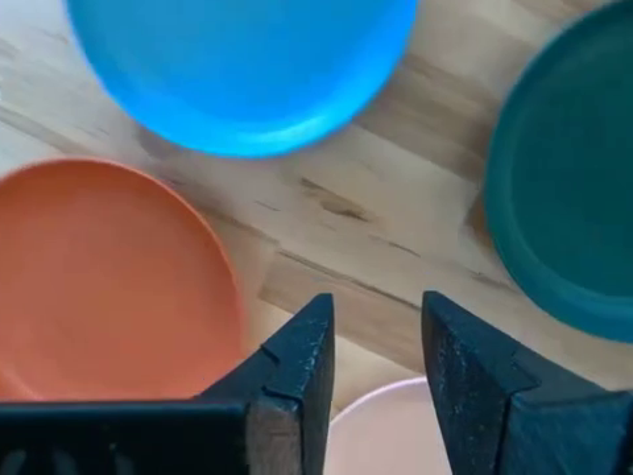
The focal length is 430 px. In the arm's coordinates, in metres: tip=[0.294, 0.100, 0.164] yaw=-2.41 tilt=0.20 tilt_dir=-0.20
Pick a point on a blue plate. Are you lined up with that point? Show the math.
Blue plate: at (241, 74)
Going straight down, the gripper lands at: (388, 215)
Error right in the image ≈ -0.092 m
Error up in the image ≈ 0.086 m
Image right, in the arm's axes = (cos(yaw), sin(yaw)) = (cos(-2.41), sin(-2.41)) = (-0.744, -0.668)
Image up, in the arm's axes = (-sin(yaw), cos(yaw)) = (0.668, -0.744)
Move = error right × image right + error up × image up = -0.092 × (-0.744, -0.668) + 0.086 × (0.668, -0.744) = (0.126, -0.003) m
Target = tip + move = (0.294, 0.100) + (0.126, -0.003) = (0.420, 0.097) m
Length of the move = √(0.126² + (-0.003)²) = 0.126 m
Lined up (within 0.02 m)? 0.126 ≥ 0.02, so no
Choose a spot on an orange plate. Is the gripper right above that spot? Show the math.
Orange plate: at (95, 316)
Going straight down, the gripper lands at: (388, 215)
Error right in the image ≈ -0.201 m
Error up in the image ≈ -0.073 m
Image right, in the arm's axes = (cos(yaw), sin(yaw)) = (cos(-2.41), sin(-2.41)) = (-0.744, -0.668)
Image up, in the arm's axes = (-sin(yaw), cos(yaw)) = (0.668, -0.744)
Move = error right × image right + error up × image up = -0.201 × (-0.744, -0.668) + (-0.073) × (0.668, -0.744) = (0.101, 0.189) m
Target = tip + move = (0.294, 0.100) + (0.101, 0.189) = (0.395, 0.289) m
Length of the move = √(0.101² + 0.189²) = 0.214 m
Lined up (within 0.02 m)? 0.214 ≥ 0.02, so no
